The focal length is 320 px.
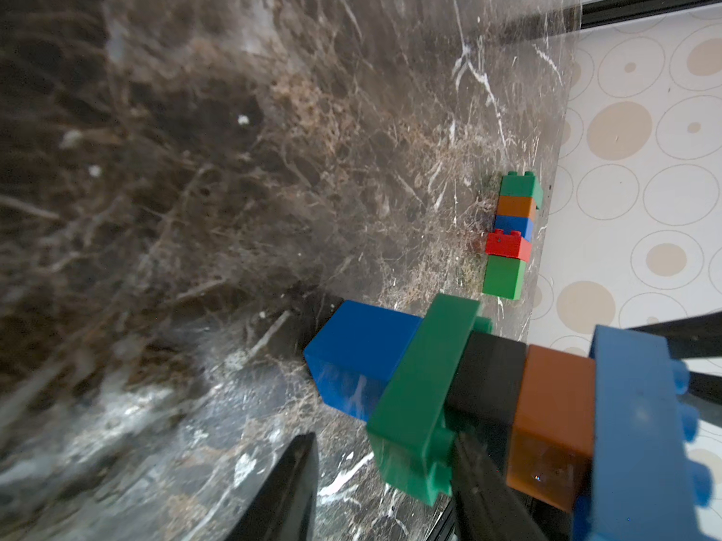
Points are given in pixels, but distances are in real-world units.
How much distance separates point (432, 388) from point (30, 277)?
0.100 metres

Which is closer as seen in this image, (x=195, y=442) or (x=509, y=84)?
(x=195, y=442)

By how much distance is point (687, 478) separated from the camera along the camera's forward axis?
6.8 cm

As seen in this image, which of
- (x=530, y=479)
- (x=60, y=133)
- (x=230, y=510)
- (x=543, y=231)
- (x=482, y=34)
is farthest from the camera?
(x=543, y=231)

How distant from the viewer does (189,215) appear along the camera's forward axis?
0.294ft

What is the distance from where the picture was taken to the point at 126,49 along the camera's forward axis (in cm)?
7.4

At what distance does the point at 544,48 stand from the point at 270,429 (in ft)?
1.593

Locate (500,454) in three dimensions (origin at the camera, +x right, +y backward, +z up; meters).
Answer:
(0.042, -0.094, -0.052)

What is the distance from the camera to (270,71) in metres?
0.101

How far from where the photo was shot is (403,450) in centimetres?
9.1

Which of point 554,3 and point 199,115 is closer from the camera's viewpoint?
point 199,115

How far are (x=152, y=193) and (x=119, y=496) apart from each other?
74mm

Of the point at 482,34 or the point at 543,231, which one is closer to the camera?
the point at 482,34

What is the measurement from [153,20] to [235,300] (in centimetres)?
6.9

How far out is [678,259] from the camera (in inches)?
22.07

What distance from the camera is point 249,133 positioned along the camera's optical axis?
0.099 meters

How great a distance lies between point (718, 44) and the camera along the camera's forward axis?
0.522 m

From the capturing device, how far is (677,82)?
0.555 meters

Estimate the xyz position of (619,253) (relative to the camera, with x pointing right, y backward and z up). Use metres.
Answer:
(0.525, -0.613, 0.033)

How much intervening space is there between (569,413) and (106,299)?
4.79 inches

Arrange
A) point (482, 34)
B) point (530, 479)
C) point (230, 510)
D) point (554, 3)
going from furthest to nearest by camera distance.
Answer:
1. point (554, 3)
2. point (482, 34)
3. point (230, 510)
4. point (530, 479)

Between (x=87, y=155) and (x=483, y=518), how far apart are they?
11.0cm

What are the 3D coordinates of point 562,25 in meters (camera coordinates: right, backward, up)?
(0.295, -0.447, 0.336)
